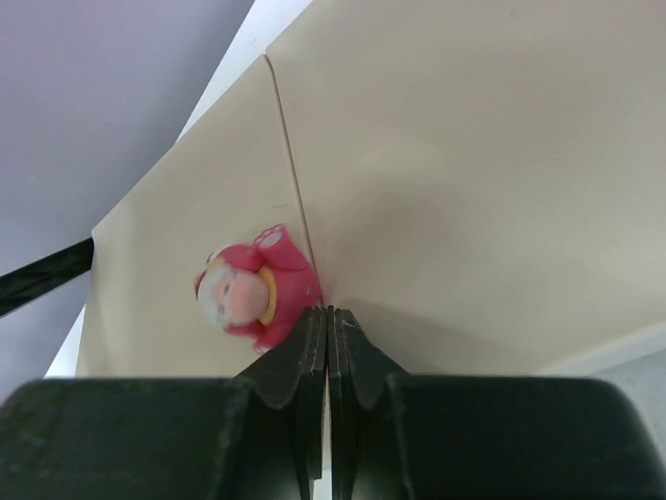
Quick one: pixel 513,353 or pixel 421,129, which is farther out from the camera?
Pixel 421,129.
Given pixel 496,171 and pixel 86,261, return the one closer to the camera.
Pixel 496,171.
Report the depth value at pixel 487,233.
About 12.8 cm.
